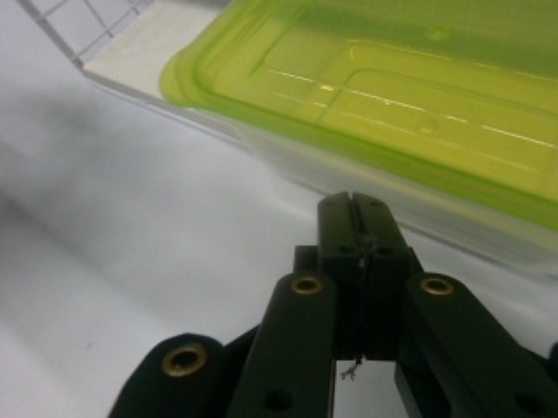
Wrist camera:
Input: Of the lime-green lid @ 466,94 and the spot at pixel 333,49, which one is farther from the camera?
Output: spot at pixel 333,49
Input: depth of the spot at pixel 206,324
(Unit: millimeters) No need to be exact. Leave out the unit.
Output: 151
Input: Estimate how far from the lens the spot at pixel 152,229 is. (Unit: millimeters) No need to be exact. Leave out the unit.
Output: 183
